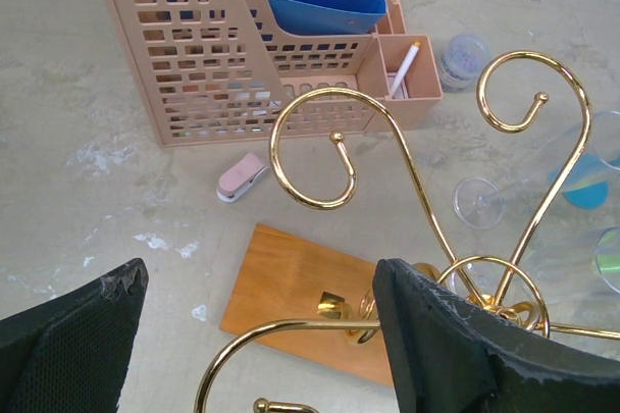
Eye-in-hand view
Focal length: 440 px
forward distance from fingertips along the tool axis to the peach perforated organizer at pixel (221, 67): 25.1 cm
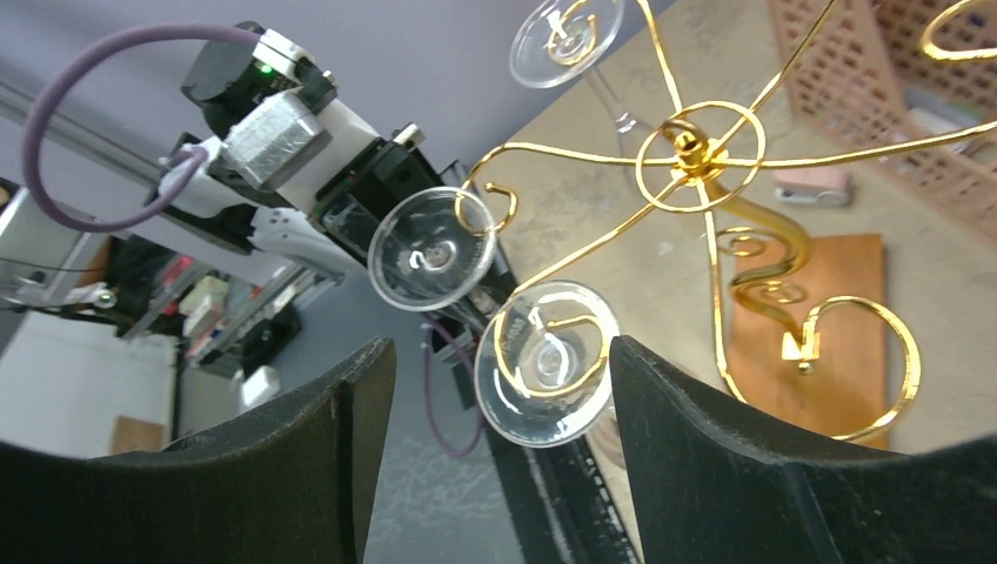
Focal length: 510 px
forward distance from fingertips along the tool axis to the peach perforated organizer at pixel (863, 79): 30.4 cm
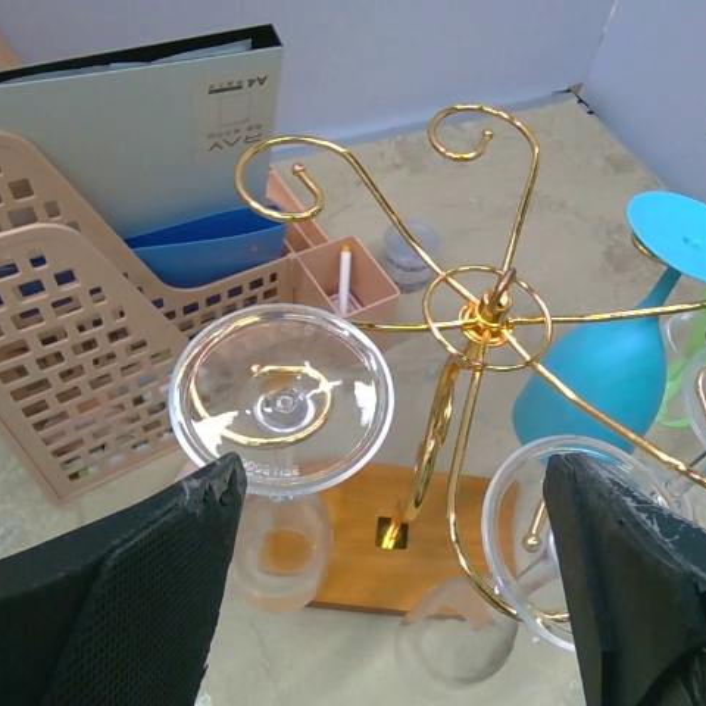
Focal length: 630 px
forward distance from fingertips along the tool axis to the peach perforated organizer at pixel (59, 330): 18.5 cm
